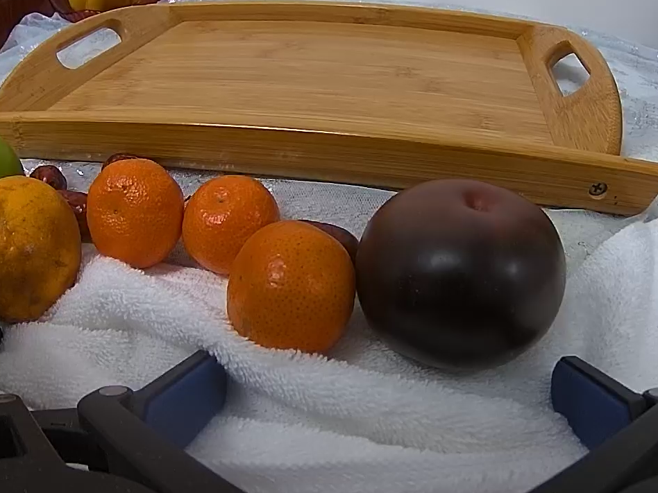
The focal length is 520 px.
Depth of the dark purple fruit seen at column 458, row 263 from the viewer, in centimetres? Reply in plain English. The distance from the camera to the dark purple fruit seen at column 458, row 263 is 13.4 centimetres.
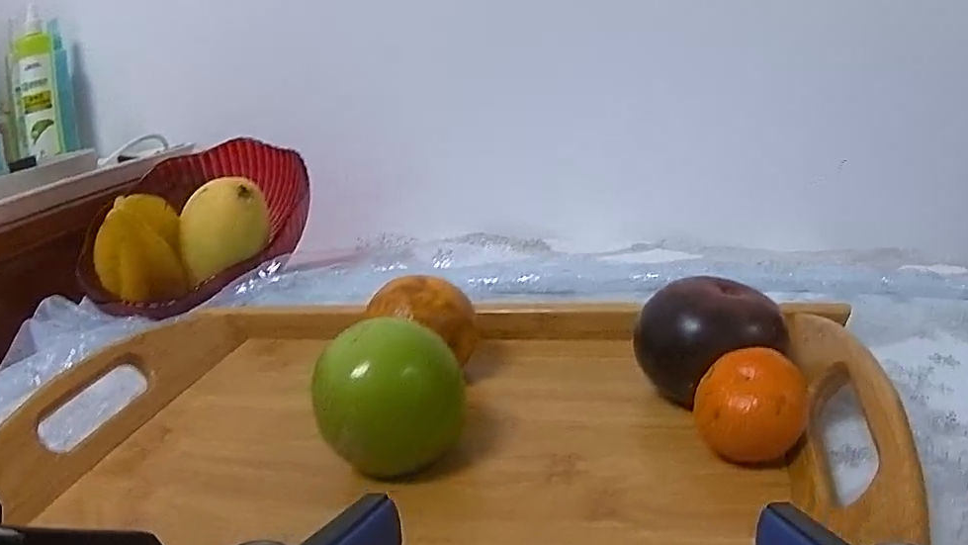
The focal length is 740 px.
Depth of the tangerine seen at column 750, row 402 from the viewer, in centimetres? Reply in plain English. The distance from the camera to the tangerine seen at column 750, row 402 is 24.9 centimetres.
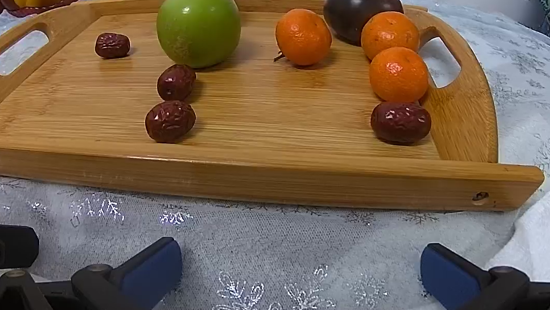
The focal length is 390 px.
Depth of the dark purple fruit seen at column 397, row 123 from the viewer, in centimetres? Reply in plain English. The distance from the camera to the dark purple fruit seen at column 397, row 123 is 19.0 centimetres.
